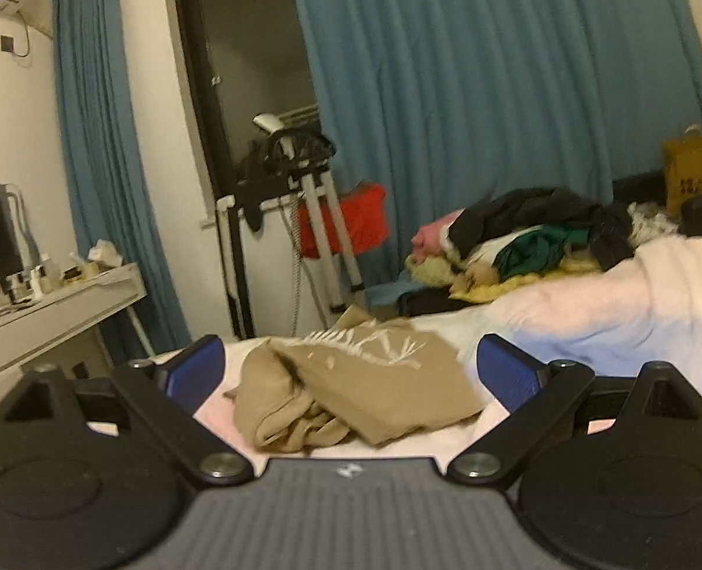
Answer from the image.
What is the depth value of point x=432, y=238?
1.44 metres.
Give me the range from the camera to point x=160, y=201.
1.88 metres.
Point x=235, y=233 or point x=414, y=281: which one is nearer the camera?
Point x=235, y=233.
